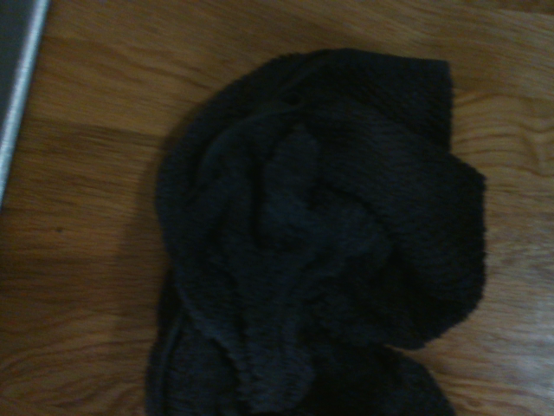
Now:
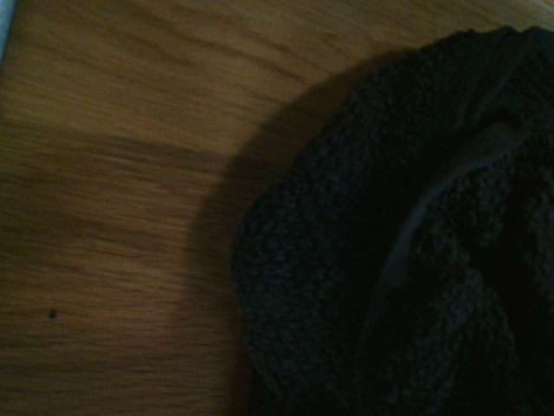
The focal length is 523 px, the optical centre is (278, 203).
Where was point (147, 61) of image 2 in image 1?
[114, 80]
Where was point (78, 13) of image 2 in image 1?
[74, 53]
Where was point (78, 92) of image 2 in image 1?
[74, 100]
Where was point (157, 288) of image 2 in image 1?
[119, 215]
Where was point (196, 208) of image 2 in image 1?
[143, 168]
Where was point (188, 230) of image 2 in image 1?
[137, 181]
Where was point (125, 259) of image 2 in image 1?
[100, 198]
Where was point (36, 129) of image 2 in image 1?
[50, 123]
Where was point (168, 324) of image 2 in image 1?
[125, 236]
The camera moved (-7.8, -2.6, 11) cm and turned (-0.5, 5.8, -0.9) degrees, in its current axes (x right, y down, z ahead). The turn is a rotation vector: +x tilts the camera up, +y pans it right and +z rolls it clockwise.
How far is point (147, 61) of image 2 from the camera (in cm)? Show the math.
Match in image 1: (114, 80)
Lens distortion: small
With the camera's turn undone = (114, 80) rotated by (0.5, -5.8, 0.9) degrees = (55, 67)
Disparity in x = 55 - 147 = -92 px
Pixels from centre = 55 - 278 = -223 px
Depth = (focal length · move right - pixels from centre · move ahead) / disparity = (523 · (-7.8) - (-223) · 11) / (-92) = (-4079.4 - (-2453)) / (-92) = -1626.4 / (-92) = 17.7 cm
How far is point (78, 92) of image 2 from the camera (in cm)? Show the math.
Match in image 1: (74, 100)
Lens distortion: small
With the camera's turn undone = (74, 100) rotated by (0.5, -5.8, 0.9) degrees = (12, 87)
Disparity in x = 12 - 78 = -66 px
Pixels from centre = 12 - 278 = -266 px
Depth = (focal length · move right - pixels from centre · move ahead) / disparity = (523 · (-7.8) - (-266) · 11) / (-66) = (-4079.4 - (-2926)) / (-66) = -1153.4 / (-66) = 17.5 cm
